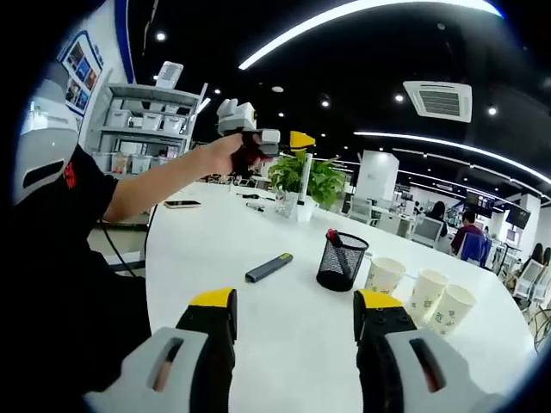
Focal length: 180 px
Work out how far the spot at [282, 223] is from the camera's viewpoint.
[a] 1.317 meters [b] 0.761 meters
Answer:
b
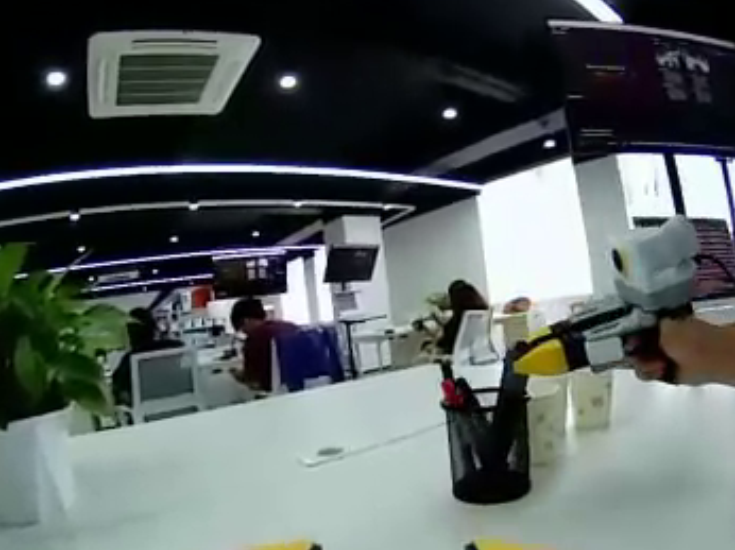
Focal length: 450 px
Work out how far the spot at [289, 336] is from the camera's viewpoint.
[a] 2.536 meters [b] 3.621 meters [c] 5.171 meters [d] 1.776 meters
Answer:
a
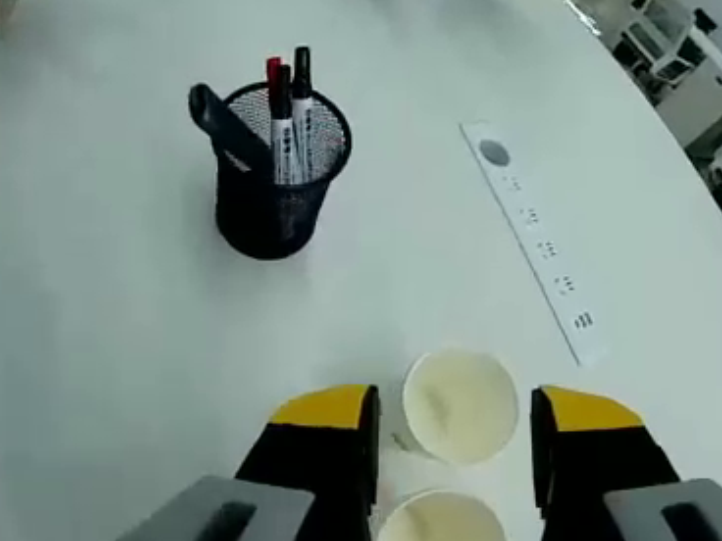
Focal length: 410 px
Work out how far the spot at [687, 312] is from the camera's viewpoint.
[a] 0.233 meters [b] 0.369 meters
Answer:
b
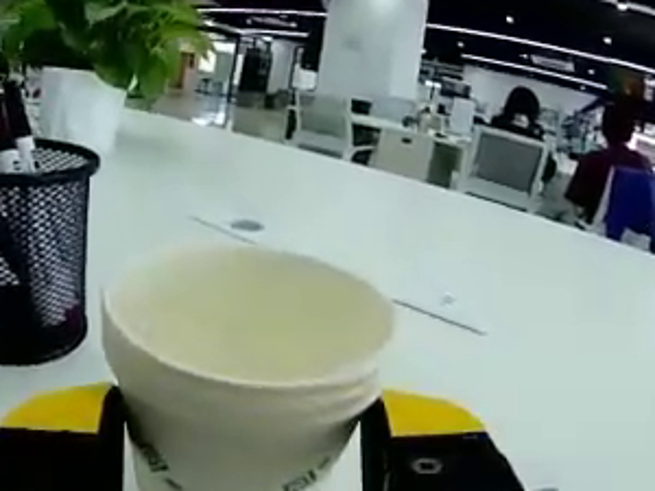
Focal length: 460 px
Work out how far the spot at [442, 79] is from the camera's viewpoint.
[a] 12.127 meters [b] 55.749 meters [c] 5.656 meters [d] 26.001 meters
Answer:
c
